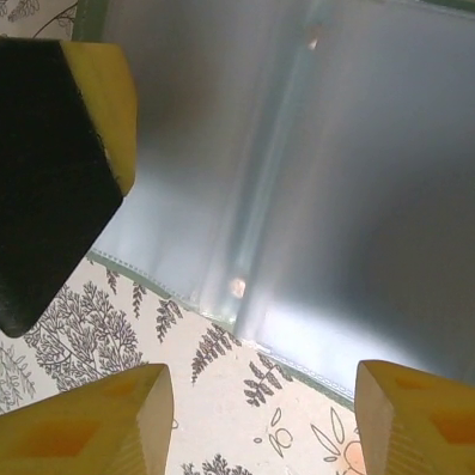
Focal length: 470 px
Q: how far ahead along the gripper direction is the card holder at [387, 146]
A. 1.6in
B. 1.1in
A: A
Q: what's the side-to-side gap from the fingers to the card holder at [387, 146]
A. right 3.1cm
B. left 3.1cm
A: A
